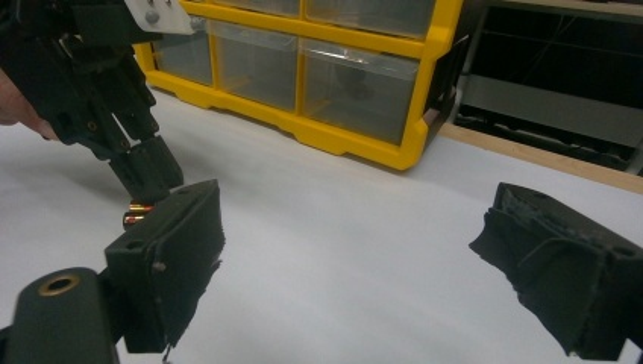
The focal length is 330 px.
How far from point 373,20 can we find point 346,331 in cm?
23.7

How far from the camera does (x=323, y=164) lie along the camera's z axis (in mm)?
324

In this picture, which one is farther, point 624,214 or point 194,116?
point 194,116

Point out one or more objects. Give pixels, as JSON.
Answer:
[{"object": "batteries", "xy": [137, 216]}]

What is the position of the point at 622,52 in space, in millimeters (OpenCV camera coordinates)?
(1140, -492, 1235)

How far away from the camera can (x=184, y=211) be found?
78 millimetres

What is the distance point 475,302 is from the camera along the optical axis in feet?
0.665

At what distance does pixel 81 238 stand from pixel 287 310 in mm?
152

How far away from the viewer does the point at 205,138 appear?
0.351 meters

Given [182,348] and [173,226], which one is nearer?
[173,226]

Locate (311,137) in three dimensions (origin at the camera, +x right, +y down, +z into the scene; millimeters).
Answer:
(-9, -47, 344)

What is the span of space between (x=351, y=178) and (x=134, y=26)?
20.0 cm

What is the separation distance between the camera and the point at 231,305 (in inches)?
7.47

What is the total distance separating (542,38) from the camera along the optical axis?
133.5 centimetres

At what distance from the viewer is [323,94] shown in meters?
0.329

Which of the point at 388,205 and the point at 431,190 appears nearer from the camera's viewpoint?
the point at 388,205

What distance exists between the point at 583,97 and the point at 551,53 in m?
0.227

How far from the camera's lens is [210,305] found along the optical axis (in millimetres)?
189
